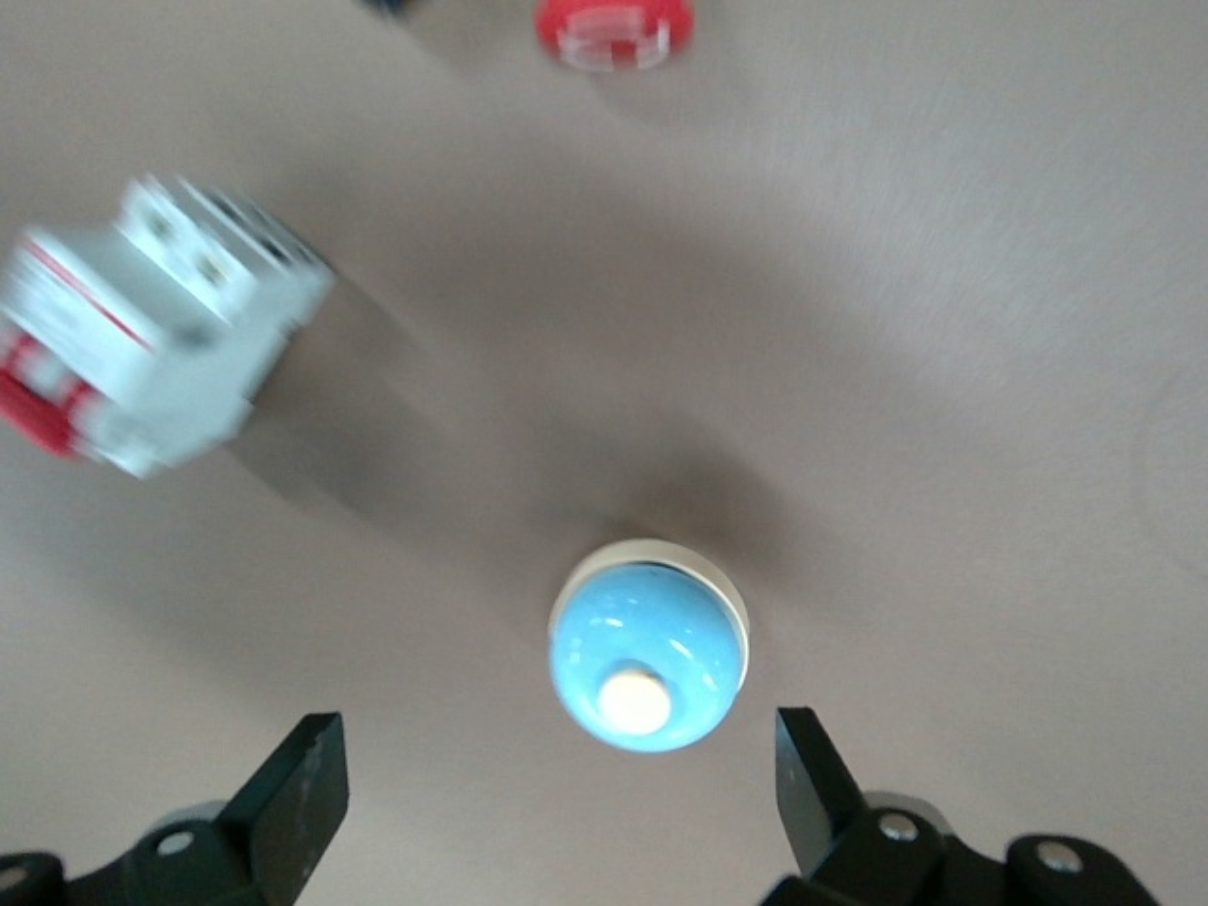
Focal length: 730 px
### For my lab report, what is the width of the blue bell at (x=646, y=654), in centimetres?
5.9 cm.

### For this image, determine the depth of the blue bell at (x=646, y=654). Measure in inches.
8.1 in.

